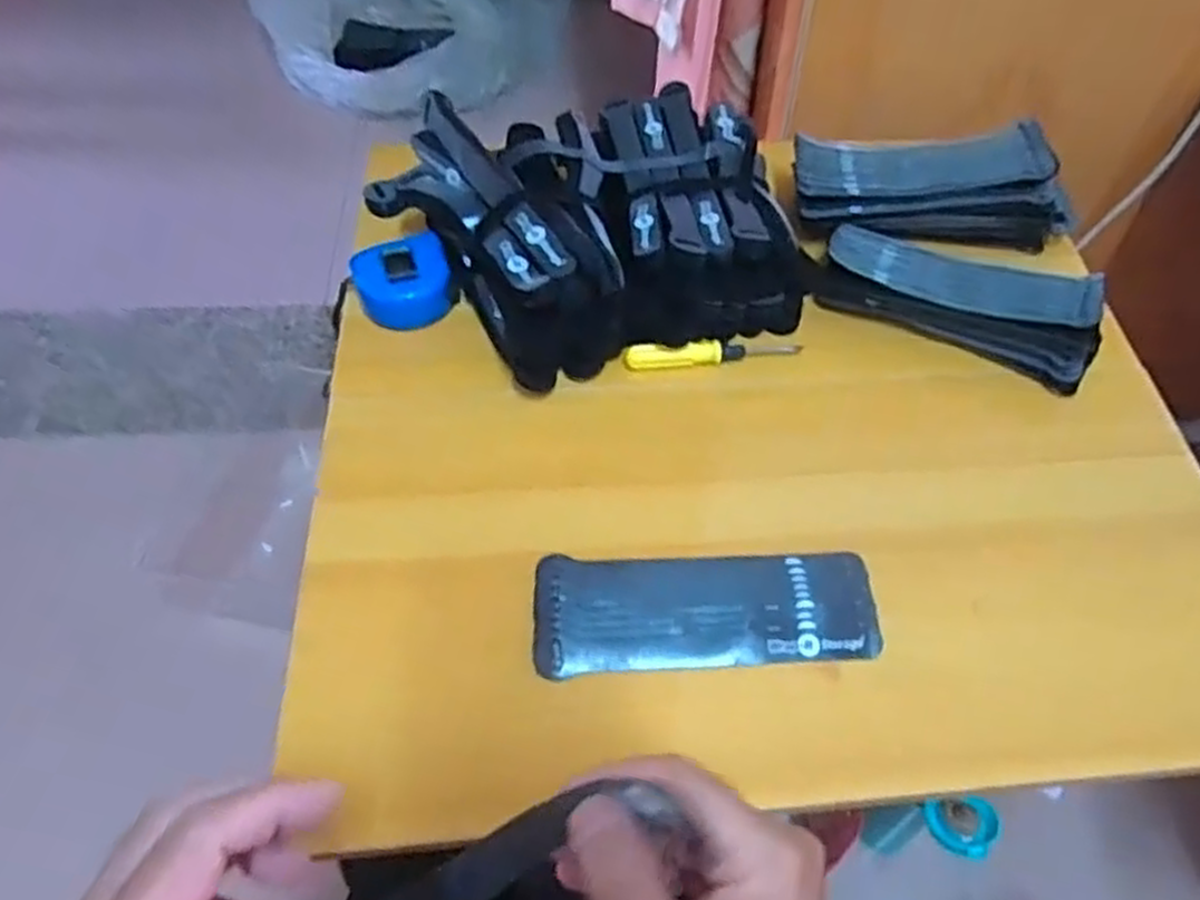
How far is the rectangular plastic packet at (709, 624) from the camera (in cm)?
52.0
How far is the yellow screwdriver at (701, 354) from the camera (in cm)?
63.2
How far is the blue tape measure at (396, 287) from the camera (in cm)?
63.7
